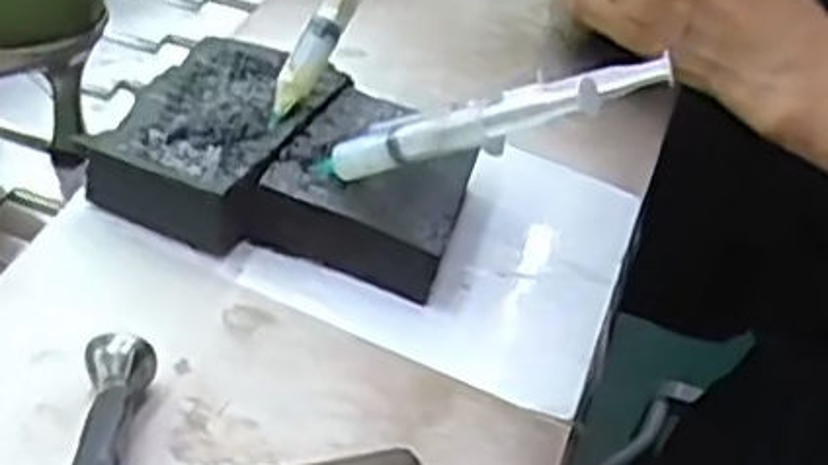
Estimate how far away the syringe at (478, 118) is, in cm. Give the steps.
Edges: (322, 165), (672, 74)
Physical size ≈ 14.6 cm
Size in pixels = √((672 − 322)² + (165 − 74)²) = 362 px
Focal length ≈ 1120 px
Depth = focal length × physical size / size in pixels = 1120 × 14.6 / 362 = 45.2 cm
